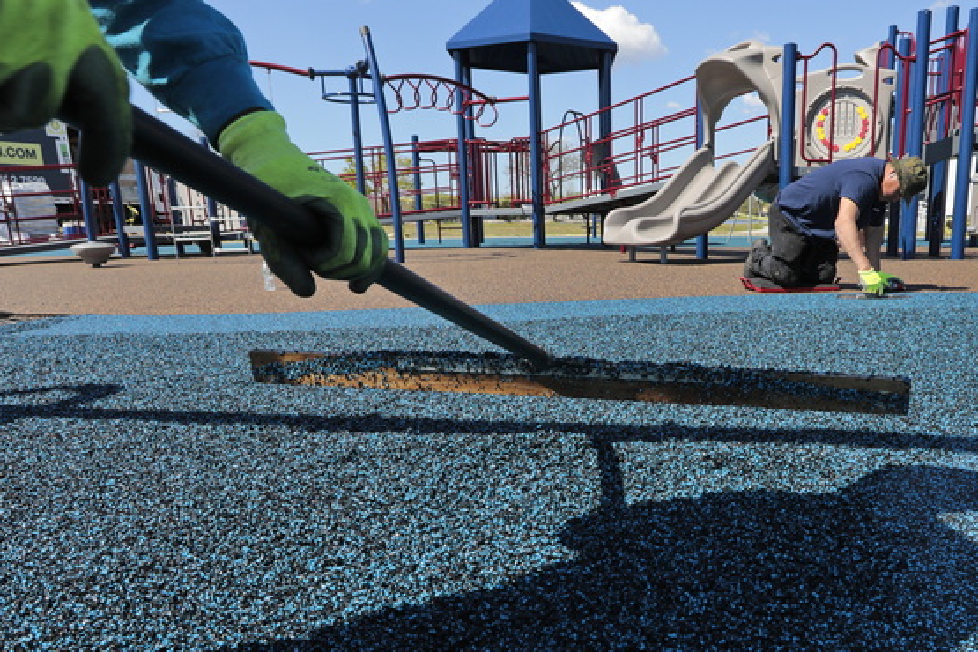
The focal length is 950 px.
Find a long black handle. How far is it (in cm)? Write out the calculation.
Location: (303, 226)
Endpoints: (134, 131), (547, 363)
Span in pixels = √((547 - 134)² + (363 - 131)²) = 474 px
Actual span ≈ 70.3 cm
Depth = focal length × actual span / span in pixels = 950 × 70.3 / 474 = 140.9 cm
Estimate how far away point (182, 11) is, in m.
1.616
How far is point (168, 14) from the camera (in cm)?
161.1
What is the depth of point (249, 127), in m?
1.668
